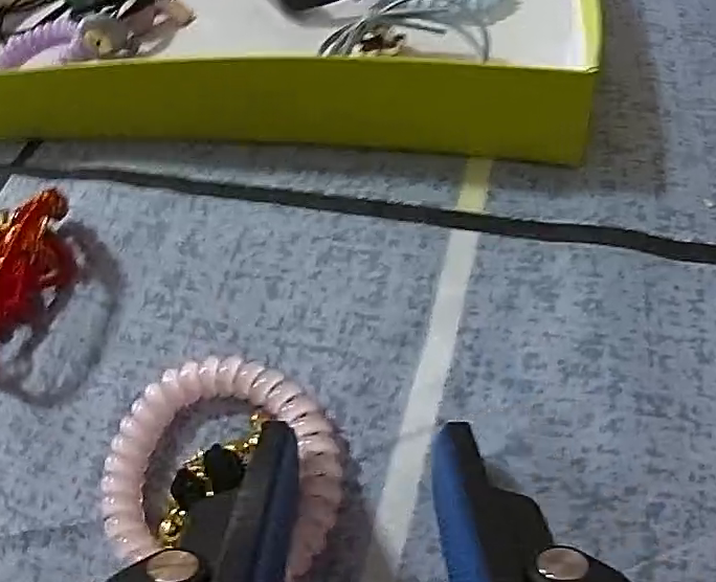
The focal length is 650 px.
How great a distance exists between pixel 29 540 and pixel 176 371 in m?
0.053

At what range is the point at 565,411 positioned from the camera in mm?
132

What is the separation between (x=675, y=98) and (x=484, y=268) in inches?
3.91

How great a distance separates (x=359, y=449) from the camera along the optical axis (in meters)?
0.133

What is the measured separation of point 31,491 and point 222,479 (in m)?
0.052

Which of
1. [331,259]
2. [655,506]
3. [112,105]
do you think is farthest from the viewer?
[112,105]

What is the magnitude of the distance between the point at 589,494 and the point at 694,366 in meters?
0.040

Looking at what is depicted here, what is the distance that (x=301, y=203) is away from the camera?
17.5cm

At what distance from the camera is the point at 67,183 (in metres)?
0.190

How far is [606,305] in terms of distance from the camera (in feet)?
0.476

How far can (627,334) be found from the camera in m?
0.140

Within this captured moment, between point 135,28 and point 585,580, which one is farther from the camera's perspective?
point 135,28

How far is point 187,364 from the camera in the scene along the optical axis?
0.142 meters

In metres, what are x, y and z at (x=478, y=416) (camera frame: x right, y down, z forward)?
(0.026, 0.027, 0.134)

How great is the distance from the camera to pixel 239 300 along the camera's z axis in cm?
15.8

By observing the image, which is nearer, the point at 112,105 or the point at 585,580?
the point at 585,580

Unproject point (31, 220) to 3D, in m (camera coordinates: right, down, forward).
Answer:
(-0.090, -0.019, 0.161)

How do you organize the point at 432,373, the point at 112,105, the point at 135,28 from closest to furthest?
1. the point at 432,373
2. the point at 112,105
3. the point at 135,28

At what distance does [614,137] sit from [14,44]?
0.808 feet

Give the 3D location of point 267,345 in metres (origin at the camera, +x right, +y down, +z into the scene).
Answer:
(-0.021, 0.013, 0.149)

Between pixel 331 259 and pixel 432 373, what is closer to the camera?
pixel 432 373

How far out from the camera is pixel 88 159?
0.648 ft
